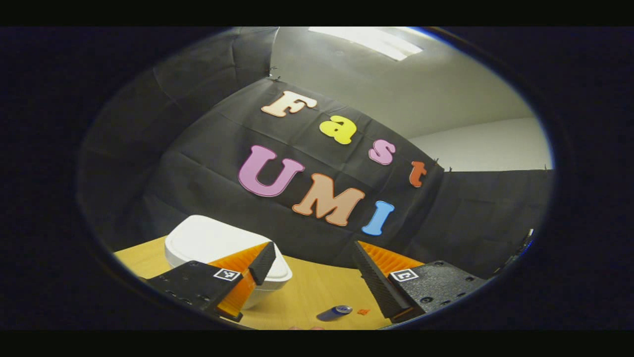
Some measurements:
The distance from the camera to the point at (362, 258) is 103 mm.
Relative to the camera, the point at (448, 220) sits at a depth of 636 mm.
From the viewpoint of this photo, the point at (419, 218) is 746 mm away.
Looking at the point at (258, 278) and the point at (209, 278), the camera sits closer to the point at (209, 278).
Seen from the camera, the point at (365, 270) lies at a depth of 93 mm.
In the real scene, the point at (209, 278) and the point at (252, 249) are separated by 60 mm, point to point.
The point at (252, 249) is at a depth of 112 mm.
